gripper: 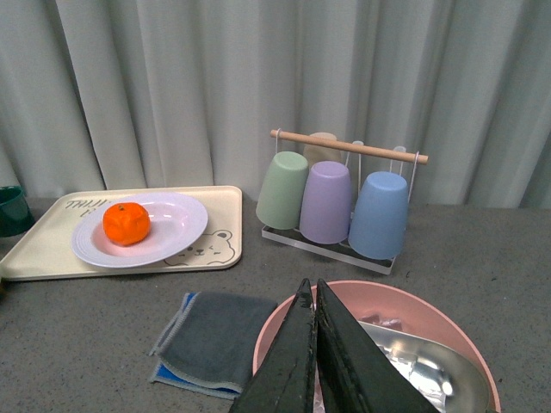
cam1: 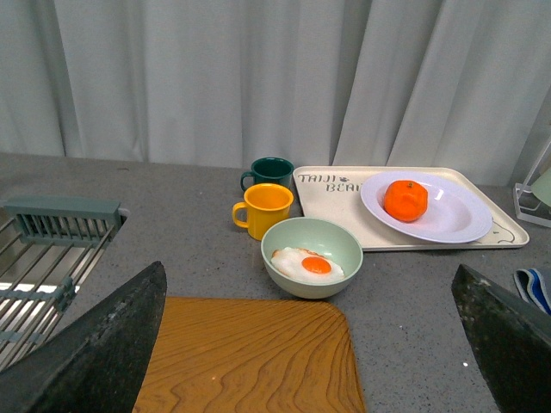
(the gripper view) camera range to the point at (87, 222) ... 59.5 cm
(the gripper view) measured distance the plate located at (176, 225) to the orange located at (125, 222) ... 10.2 cm
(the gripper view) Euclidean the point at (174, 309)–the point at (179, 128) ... 36.2 cm
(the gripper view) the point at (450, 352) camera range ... 29.2 cm
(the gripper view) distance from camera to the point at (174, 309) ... 47.6 cm
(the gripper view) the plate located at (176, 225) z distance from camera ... 64.6 cm
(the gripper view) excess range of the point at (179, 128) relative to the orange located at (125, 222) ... 10.9 cm
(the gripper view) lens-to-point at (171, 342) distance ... 40.9 cm
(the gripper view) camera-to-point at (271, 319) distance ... 33.4 cm
